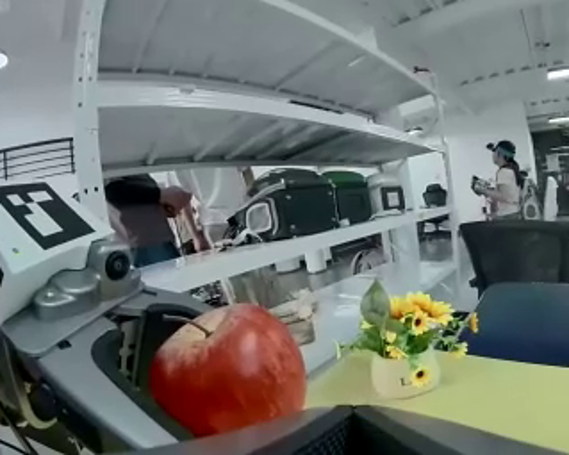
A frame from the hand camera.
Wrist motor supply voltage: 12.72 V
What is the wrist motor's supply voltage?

12.72 V

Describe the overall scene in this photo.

A large red apple is in the foreground, near a small pot of yellow flowers on a yellow surface. Behind them is a white shelving unit holding dark bins, in a bright indoor workspace. A person wearing a cap stands in the background on the right.

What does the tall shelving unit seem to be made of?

The shelving unit seems to be made of white-painted metal.

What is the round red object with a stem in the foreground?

An apple

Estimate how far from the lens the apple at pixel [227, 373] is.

Estimated at 0.1 m.

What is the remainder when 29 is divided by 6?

The remainder is 5.

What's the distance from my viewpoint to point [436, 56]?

The camera is 2.9 m from point [436, 56].

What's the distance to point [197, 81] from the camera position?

Roughly 1.3 m from the viewpoint.

